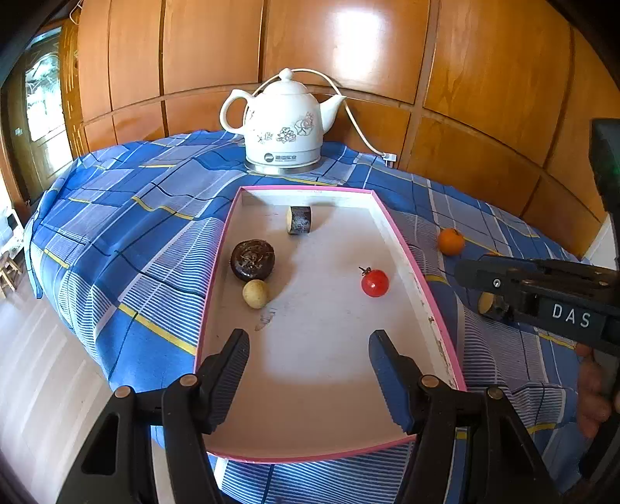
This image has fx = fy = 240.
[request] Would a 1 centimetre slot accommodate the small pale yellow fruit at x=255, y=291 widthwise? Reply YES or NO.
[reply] NO
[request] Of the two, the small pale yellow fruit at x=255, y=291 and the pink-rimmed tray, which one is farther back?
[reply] small pale yellow fruit
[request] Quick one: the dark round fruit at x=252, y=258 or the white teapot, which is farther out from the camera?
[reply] white teapot
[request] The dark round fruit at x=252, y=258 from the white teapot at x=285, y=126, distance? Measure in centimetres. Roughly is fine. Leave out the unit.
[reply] 26
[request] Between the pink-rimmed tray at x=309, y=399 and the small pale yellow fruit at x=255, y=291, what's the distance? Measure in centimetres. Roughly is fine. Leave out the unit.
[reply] 10
